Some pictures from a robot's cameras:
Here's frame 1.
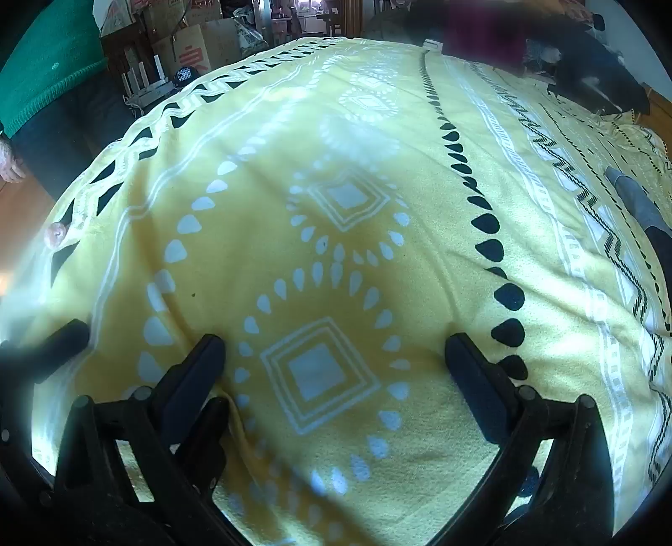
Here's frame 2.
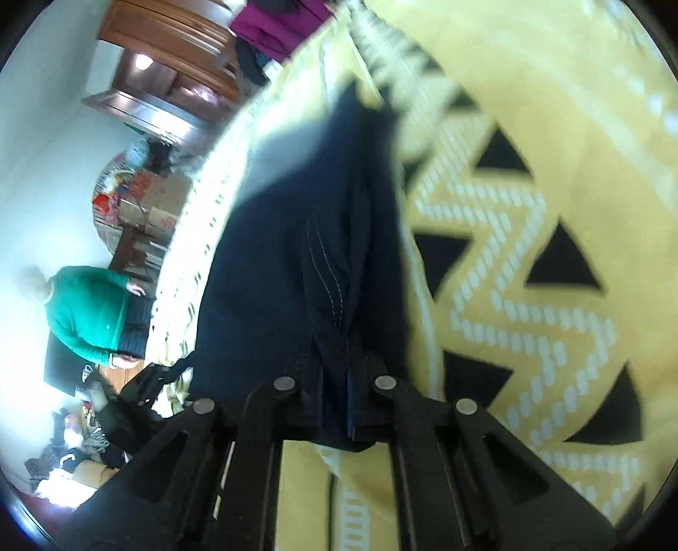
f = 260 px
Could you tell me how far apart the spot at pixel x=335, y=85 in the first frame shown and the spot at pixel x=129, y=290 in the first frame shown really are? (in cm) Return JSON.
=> {"result_cm": 37.0}
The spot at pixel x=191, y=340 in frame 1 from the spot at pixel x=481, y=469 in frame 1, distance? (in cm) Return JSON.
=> {"result_cm": 17.3}
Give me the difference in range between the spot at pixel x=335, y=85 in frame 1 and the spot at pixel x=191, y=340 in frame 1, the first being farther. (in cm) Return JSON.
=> {"result_cm": 19.0}
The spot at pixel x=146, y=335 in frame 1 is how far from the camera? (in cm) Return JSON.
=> {"result_cm": 11.8}
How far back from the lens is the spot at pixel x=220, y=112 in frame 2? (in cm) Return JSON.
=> {"result_cm": 220.7}
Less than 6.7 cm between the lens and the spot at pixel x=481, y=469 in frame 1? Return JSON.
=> {"result": false}
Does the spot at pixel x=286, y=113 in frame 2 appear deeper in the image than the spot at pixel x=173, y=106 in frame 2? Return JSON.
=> {"result": false}
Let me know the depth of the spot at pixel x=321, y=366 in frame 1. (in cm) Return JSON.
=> {"result_cm": 12.5}
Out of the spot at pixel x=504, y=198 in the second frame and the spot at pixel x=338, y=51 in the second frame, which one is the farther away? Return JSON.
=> {"result": "spot at pixel x=338, y=51 in the second frame"}
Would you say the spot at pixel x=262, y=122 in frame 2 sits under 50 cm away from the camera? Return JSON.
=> {"result": false}
